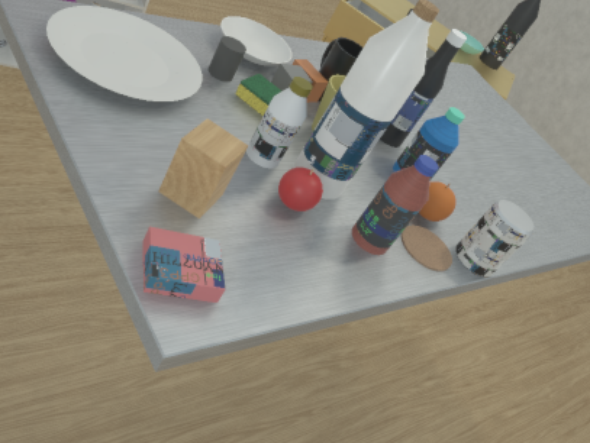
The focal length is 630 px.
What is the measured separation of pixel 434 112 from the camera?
1384 mm

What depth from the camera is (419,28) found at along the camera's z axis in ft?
2.63

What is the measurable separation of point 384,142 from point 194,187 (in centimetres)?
50.5

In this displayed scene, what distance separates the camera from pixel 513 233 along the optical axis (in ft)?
3.07

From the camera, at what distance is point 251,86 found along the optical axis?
1.03 metres

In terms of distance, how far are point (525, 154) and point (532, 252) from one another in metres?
0.40

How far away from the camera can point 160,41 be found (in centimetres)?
103.5

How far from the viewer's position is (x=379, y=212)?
874 millimetres

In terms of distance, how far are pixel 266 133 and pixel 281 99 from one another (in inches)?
2.24

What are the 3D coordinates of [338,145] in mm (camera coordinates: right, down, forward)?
(62, -108, 892)

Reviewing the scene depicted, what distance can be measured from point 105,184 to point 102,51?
289mm

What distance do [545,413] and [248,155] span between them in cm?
189.3

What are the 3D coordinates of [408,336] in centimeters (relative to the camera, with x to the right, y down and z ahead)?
(41.2, 41.9, 227.2)

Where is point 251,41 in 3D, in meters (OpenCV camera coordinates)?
(-0.083, -0.345, 1.206)

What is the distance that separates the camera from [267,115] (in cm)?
90.0

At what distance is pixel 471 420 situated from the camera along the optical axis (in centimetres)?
211.7

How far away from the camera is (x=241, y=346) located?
27.93 inches
